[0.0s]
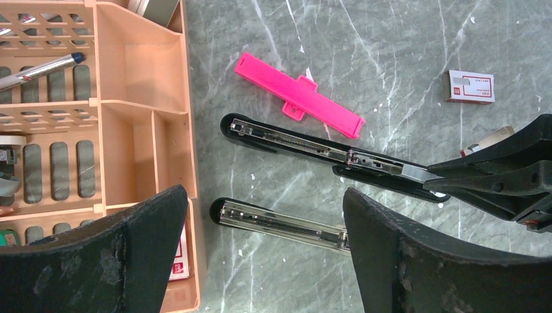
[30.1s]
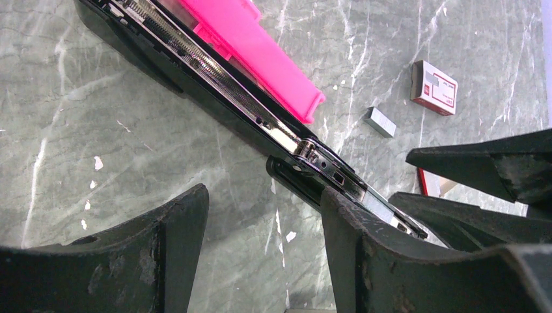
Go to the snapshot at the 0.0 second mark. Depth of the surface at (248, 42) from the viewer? Around 33.0 centimetres
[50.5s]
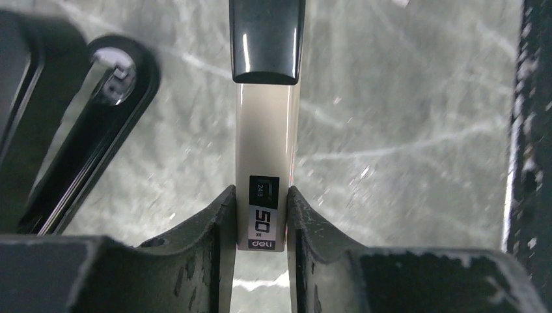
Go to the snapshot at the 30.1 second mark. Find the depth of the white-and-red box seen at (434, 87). Around 28.4 centimetres
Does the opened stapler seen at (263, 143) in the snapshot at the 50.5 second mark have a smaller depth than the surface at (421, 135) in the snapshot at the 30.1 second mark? Yes
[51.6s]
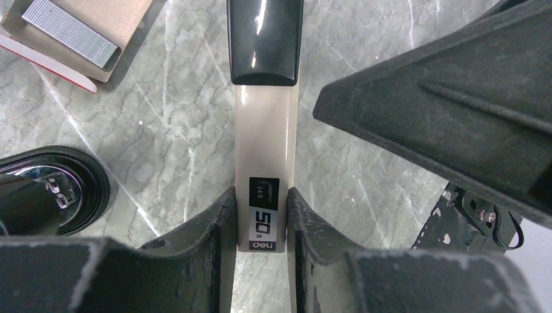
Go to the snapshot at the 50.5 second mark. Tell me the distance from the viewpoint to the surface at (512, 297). Around 3.0 centimetres
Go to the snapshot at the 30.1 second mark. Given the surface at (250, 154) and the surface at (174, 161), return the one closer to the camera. The surface at (174, 161)
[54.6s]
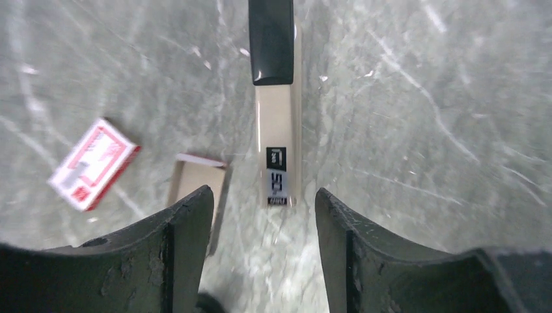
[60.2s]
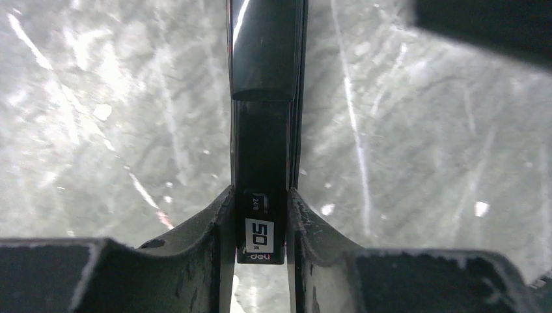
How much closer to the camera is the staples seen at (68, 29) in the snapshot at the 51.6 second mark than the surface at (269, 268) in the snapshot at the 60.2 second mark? 6.0 centimetres
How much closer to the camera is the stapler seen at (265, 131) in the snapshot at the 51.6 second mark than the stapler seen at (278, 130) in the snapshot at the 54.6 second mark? 6.3 centimetres
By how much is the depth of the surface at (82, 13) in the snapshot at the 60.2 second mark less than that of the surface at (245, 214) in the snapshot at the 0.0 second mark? 13.6 centimetres
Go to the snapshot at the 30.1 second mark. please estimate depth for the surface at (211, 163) Around 17.2 centimetres
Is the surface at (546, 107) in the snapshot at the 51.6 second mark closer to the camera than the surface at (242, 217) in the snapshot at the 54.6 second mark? Yes
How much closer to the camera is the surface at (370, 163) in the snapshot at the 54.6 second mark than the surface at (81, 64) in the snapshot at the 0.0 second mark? 7.5 centimetres
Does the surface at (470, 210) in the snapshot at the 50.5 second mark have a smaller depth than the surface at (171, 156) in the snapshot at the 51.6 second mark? No
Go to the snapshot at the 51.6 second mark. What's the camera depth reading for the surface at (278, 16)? Around 9.7 centimetres
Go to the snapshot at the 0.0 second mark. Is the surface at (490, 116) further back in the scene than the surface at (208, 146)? Yes
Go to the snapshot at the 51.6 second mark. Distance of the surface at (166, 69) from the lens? Around 14.3 centimetres
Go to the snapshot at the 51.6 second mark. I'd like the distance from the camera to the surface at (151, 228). Around 14.9 centimetres
